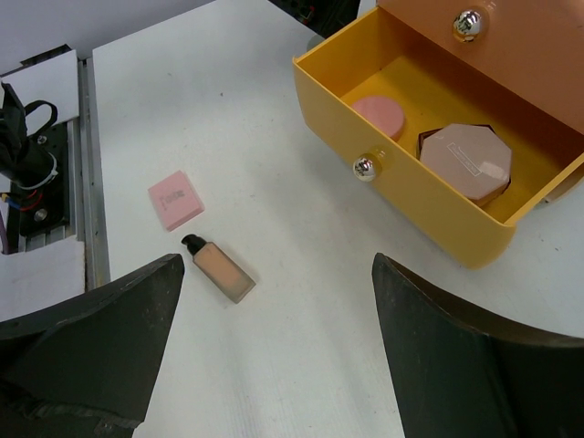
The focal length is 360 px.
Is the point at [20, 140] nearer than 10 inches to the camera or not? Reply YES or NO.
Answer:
NO
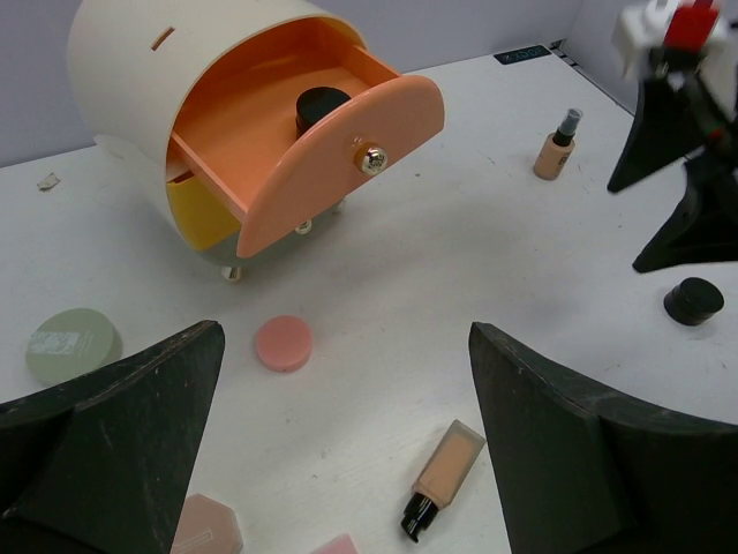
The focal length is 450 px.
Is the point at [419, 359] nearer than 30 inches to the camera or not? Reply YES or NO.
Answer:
YES
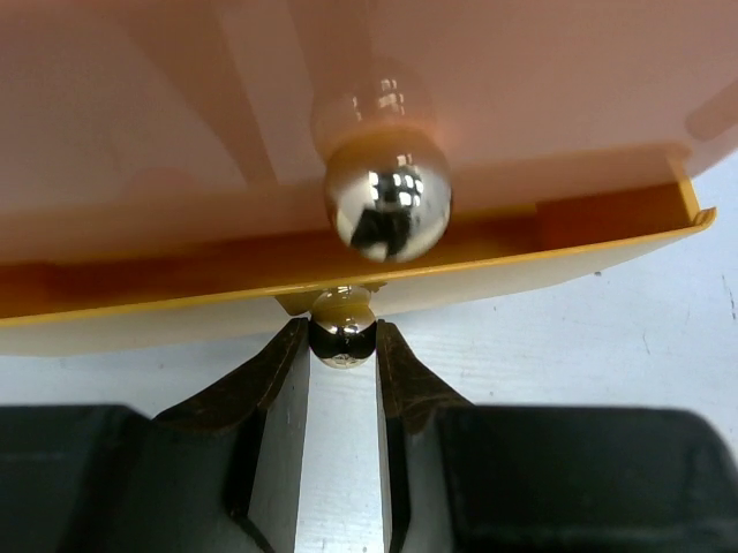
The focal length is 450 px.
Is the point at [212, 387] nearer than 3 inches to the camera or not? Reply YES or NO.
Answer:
NO
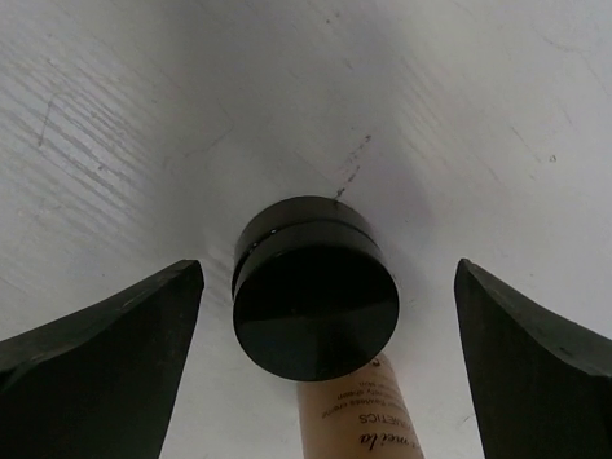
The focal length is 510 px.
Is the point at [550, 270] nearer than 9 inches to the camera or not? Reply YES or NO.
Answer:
YES
